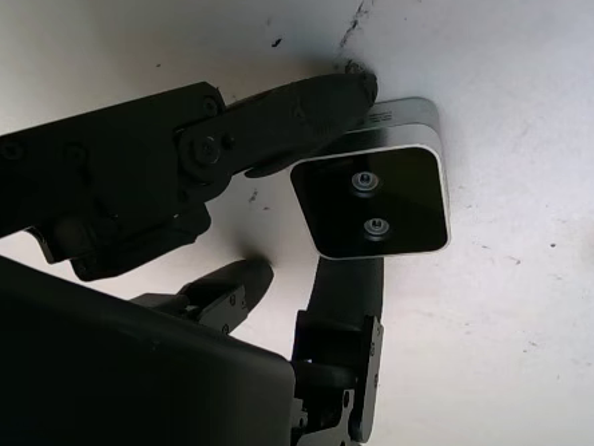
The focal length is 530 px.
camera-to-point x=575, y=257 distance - 20.4 cm
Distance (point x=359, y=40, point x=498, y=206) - 8.2 cm
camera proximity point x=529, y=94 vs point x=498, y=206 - point x=529, y=94
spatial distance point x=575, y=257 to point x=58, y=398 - 19.7 cm
